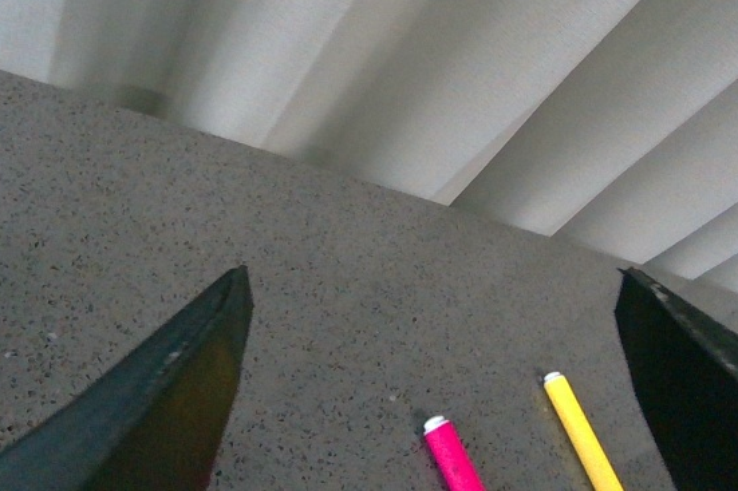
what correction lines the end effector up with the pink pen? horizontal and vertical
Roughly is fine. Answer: 25 mm right, 194 mm down
